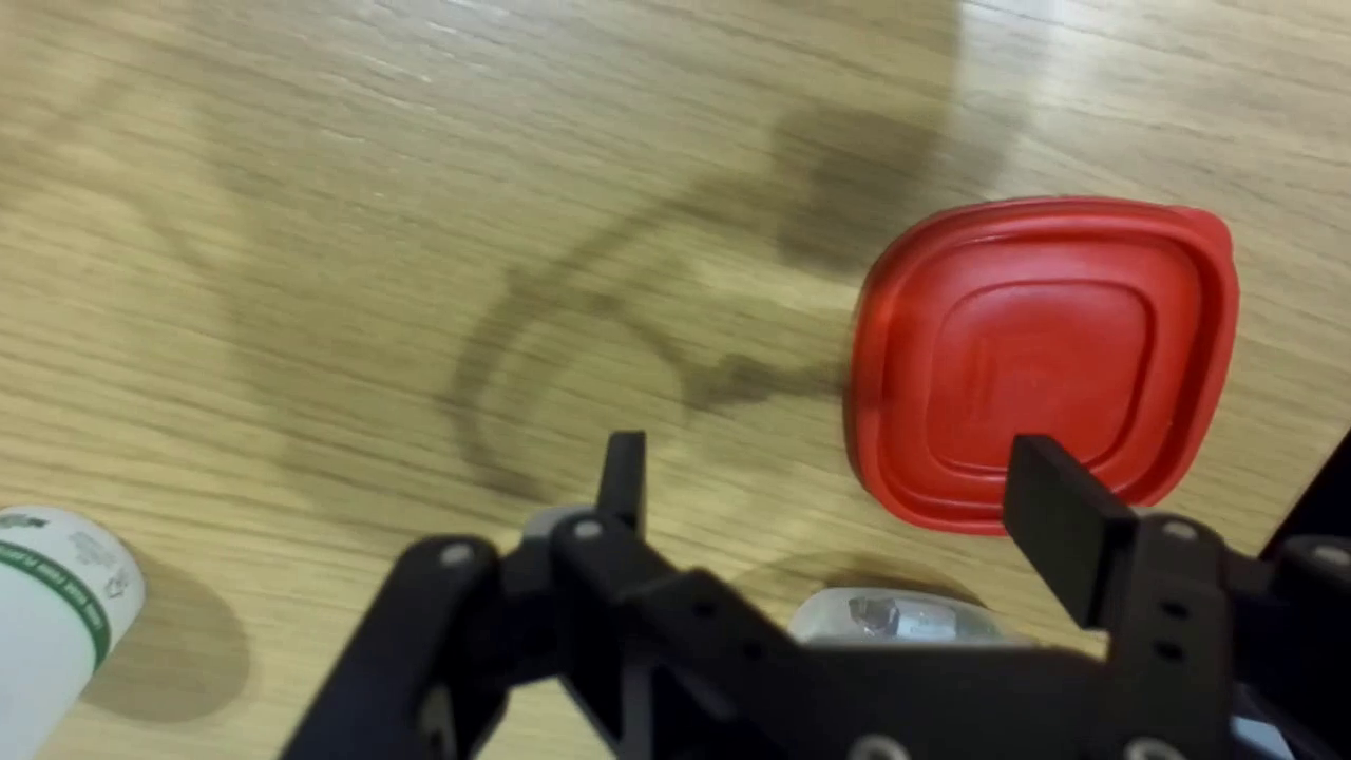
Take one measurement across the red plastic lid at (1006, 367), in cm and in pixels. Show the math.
Actual size ≈ 11.6 cm
Endpoints: (850, 367), (1228, 367)
Size in the image = 1228 − 850 = 378 px
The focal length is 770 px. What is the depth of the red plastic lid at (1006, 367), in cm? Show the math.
Distance from the camera = focal length × actual size ÷ size in the image = 770 × 11.6 ÷ 378 = 23.6 cm
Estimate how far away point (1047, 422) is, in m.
0.255
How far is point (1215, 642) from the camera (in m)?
0.087
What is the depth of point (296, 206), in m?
0.234
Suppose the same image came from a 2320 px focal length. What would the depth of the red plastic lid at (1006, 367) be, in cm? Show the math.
Distance from the camera = focal length × actual size ÷ size in the image = 2320 × 11.6 ÷ 378 = 71.2 cm
